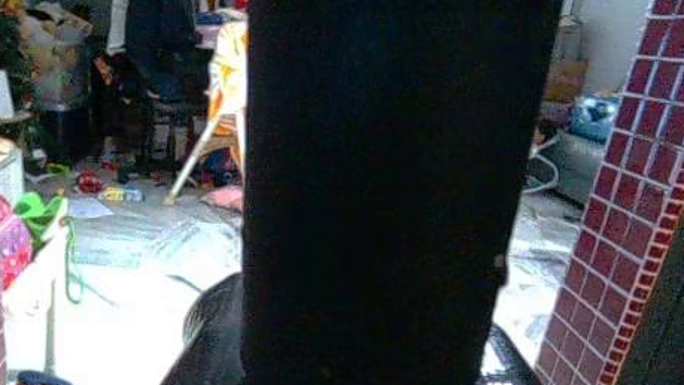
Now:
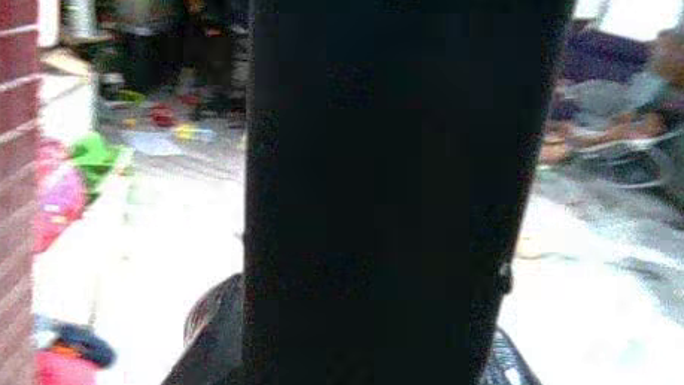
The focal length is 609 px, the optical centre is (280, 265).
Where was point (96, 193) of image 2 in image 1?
[42, 241]
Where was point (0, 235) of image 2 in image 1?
out of view
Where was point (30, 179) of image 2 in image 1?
out of view
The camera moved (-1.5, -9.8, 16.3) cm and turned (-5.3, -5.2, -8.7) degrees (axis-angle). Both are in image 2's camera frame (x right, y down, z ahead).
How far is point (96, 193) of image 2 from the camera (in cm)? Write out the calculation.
In image 1: (42, 241)
Lens distortion: small
With the camera's turn undone = (42, 241) rotated by (5.3, 5.2, 8.7) degrees = (112, 155)
Shift in y = 155 - 193 = -38 px
Pixels from centre = 155 - 265 = -110 px
Depth = (focal length · move down - pixels from centre · move ahead) / shift = (609 · (-9.8) - (-110) · 16.3) / (-38) = (-5968.2 - (-1793)) / (-38) = -4175.2 / (-38) = 109.9 cm
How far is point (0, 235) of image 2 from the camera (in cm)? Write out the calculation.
In image 1: out of view, so can't triangulate
Depth by eye ≈ 64.8 cm
